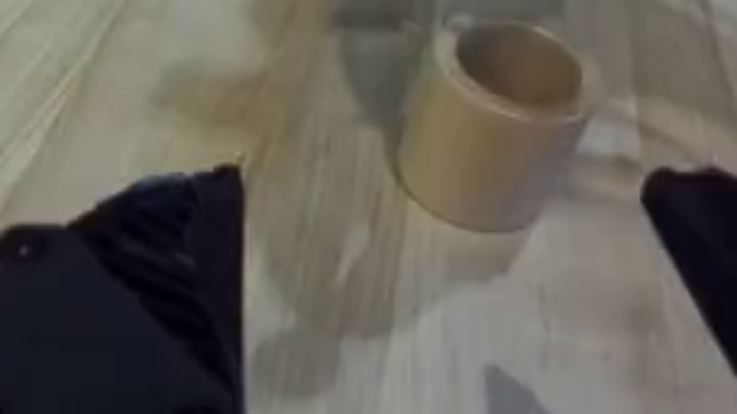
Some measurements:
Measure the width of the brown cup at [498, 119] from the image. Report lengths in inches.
My estimate is 2.2 inches.
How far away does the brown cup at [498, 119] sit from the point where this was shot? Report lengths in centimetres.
Roughly 28.6 centimetres from the viewpoint.
